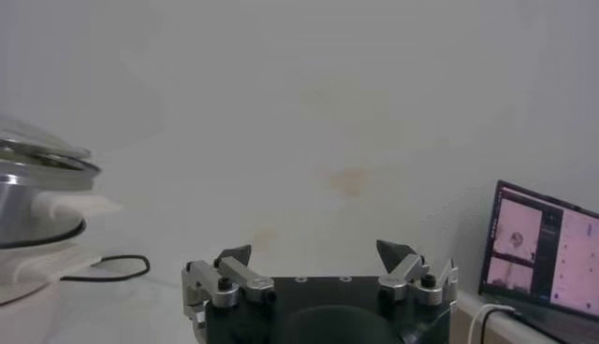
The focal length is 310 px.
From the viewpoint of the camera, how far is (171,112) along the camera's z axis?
2.131 feet

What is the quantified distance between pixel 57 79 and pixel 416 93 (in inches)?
30.65

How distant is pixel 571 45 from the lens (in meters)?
0.78

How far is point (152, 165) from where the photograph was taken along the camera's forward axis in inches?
25.63

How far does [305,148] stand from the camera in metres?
0.69

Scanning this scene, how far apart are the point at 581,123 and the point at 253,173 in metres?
0.86

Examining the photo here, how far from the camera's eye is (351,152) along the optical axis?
0.70 m

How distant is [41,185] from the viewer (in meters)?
0.28

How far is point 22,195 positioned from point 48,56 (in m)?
0.52

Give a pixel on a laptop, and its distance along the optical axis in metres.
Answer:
[545, 247], 0.691 metres

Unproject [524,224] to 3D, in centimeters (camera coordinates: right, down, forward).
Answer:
(49.9, 10.5, 68.4)

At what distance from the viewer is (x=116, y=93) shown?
2.091ft

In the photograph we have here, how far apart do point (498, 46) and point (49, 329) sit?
3.370 feet

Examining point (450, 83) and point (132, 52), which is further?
point (450, 83)

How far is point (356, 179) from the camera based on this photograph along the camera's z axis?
70.8cm

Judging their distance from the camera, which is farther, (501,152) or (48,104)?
(501,152)

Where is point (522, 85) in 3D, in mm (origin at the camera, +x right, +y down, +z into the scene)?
(556, -232, 768)
